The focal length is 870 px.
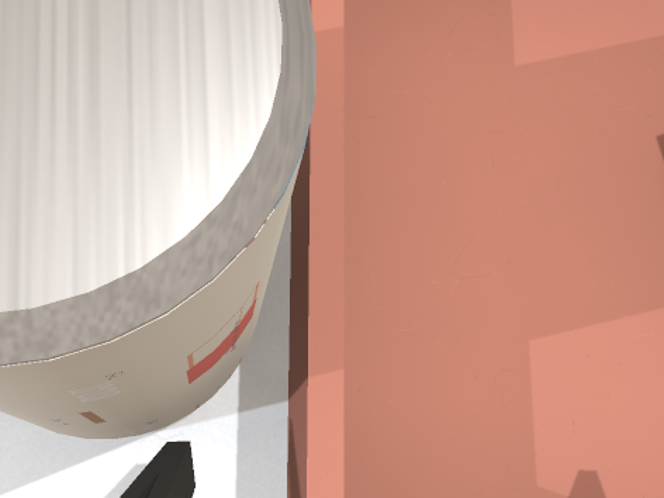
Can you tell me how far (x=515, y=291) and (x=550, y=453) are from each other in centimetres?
4.0

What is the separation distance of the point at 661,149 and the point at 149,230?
181 mm

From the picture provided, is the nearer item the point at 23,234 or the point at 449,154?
the point at 23,234

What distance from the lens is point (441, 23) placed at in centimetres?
23.0

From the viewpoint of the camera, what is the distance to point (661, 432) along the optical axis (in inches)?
8.20

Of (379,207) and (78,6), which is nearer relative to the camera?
(78,6)

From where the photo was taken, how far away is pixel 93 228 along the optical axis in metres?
0.08

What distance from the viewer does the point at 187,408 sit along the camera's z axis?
0.18 meters

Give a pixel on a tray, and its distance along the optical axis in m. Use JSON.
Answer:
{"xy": [533, 270], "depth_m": 0.215}

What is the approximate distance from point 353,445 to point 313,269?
0.05m

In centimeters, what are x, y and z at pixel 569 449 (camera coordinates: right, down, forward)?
(5.6, 4.8, 20.4)

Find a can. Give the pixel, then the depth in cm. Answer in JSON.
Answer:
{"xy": [107, 166], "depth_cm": 8.4}

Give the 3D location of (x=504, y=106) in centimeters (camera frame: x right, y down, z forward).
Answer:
(4.5, -3.7, 22.6)

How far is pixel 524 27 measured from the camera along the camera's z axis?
233 millimetres

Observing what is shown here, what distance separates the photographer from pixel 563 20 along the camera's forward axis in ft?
0.77

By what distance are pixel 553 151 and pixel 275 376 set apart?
3.63 inches

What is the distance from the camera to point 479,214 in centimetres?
21.7

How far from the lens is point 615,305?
0.21 meters
